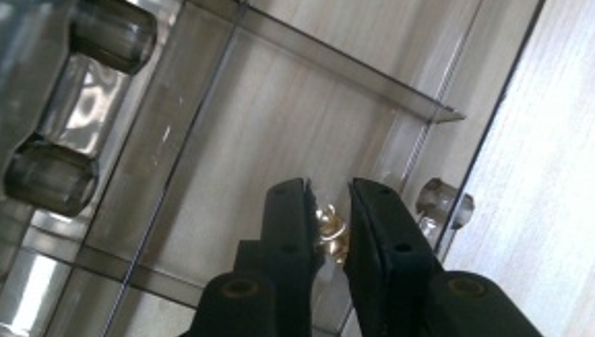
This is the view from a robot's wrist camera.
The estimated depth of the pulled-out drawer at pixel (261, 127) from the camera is 130 millimeters.
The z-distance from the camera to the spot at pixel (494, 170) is 144 millimeters.
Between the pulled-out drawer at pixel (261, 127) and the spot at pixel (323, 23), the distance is 35 millimeters.
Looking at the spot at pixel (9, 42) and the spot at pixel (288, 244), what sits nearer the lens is the spot at pixel (9, 42).
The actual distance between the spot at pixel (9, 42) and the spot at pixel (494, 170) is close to 136 millimeters.
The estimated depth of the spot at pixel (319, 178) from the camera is 133 millimeters.
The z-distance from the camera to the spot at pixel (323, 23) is 133 millimeters.
